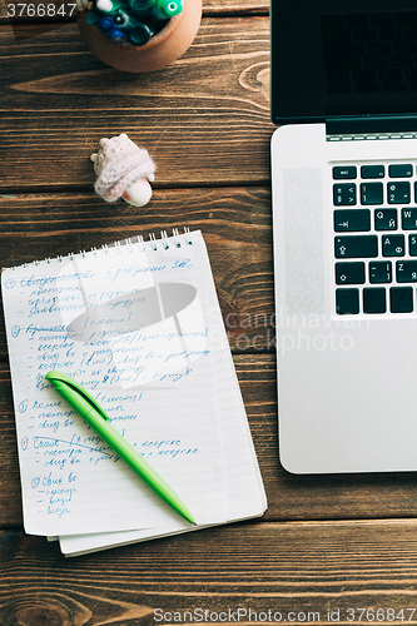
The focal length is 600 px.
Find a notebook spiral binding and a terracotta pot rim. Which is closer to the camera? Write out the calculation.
Notebook spiral binding: at (125, 246), depth: about 43.7 cm
Terracotta pot rim: at (129, 44), depth: about 38.6 cm
Depths: 38.6 < 43.7
Closer: terracotta pot rim
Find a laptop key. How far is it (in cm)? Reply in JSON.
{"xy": [356, 247], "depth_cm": 41.1}
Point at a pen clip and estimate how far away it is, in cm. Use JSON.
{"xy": [75, 389], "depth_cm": 43.4}
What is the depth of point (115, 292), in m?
0.437
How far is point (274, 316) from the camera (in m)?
0.434
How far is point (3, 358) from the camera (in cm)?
44.4
